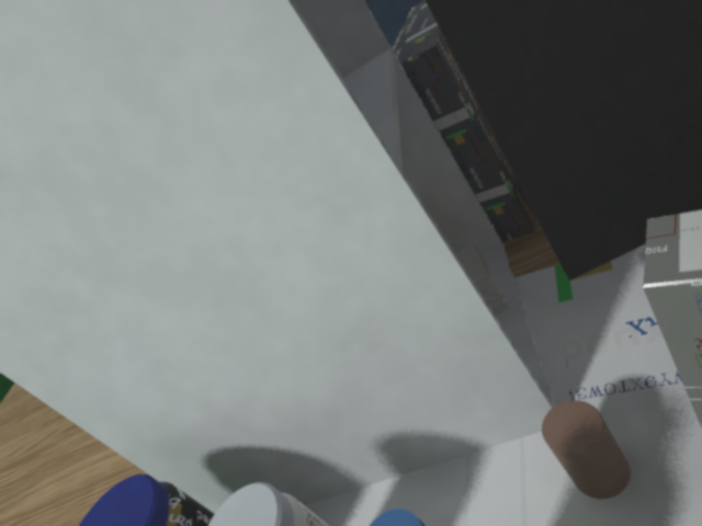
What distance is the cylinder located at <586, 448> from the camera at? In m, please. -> 0.303 m
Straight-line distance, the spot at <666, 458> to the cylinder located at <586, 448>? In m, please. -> 0.067 m
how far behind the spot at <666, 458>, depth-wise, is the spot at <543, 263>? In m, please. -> 0.183 m
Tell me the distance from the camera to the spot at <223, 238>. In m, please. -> 0.298 m
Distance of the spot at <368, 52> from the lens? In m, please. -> 0.447 m
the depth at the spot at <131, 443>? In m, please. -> 0.419 m
